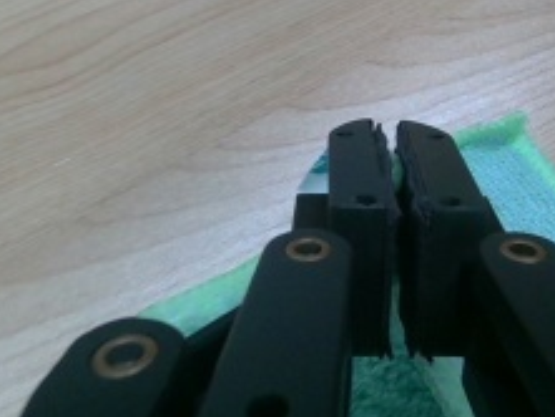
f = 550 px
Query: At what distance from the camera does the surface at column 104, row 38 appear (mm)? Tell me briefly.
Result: Depth: 164 millimetres.
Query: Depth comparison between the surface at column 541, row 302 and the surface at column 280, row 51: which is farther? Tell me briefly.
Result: Farther: the surface at column 280, row 51
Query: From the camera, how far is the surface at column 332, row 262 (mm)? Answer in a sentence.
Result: It's 73 millimetres away.
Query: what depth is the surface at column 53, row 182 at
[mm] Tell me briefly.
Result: Depth: 151 millimetres.
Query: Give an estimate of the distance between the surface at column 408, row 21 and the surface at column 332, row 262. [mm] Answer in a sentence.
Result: My estimate is 118 millimetres.
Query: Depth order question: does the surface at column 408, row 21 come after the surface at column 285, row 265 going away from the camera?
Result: yes
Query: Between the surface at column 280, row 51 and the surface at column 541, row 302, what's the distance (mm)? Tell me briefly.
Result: Somewhere around 120 millimetres.
